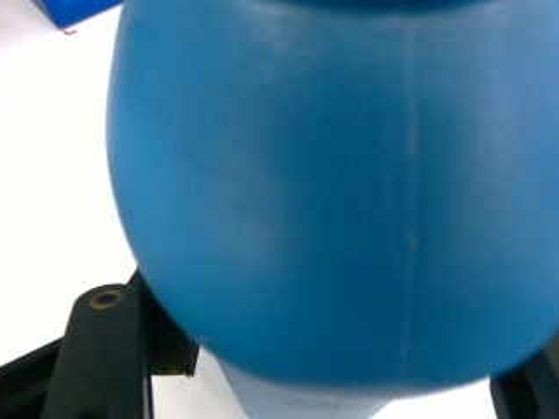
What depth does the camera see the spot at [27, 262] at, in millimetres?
198 mm
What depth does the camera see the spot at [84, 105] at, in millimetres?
261 mm
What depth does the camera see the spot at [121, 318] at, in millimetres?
72 mm
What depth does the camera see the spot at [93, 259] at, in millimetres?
199 mm
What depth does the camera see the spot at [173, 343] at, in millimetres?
82 mm
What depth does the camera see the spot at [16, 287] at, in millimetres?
191 mm
